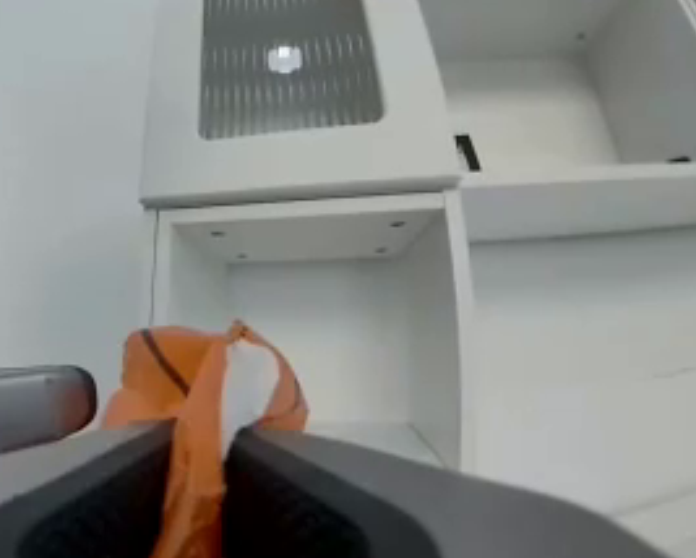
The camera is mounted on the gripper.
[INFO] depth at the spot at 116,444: 0.085 meters
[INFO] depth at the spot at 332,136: 0.349 meters
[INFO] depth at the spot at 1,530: 0.040 meters
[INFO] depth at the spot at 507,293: 0.589 meters
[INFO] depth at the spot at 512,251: 0.597 meters
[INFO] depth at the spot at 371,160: 0.346 meters
